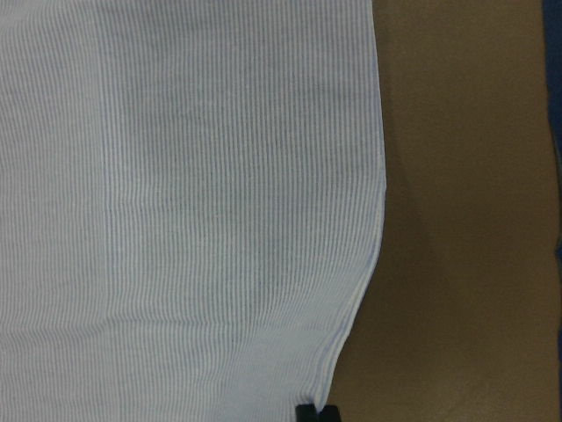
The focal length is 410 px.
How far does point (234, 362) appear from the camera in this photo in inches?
8.70

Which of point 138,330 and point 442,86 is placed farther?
point 138,330

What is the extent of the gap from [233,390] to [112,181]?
13.3 centimetres

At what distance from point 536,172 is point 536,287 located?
0.057 meters

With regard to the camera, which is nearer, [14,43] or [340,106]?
[340,106]

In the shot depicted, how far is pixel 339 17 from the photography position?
0.207 meters

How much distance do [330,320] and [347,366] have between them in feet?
0.119

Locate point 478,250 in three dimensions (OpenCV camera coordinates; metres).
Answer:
(0.099, 0.020, 0.205)

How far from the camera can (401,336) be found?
212mm

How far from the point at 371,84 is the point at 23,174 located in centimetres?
20.5

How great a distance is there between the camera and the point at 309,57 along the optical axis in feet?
0.692

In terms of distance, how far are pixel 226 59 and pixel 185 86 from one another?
0.088ft

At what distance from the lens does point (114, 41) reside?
0.226 metres

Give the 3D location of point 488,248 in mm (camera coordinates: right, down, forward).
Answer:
(104, 19, 204)

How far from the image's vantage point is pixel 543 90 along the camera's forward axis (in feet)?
0.646

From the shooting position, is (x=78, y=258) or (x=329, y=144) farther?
(x=78, y=258)

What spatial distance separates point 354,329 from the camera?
21.5 cm

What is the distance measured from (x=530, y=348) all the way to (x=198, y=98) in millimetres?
215

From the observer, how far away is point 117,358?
0.761 ft

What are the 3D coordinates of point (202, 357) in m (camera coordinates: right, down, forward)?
(-0.044, 0.082, 0.226)

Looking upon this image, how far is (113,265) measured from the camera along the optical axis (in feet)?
0.756
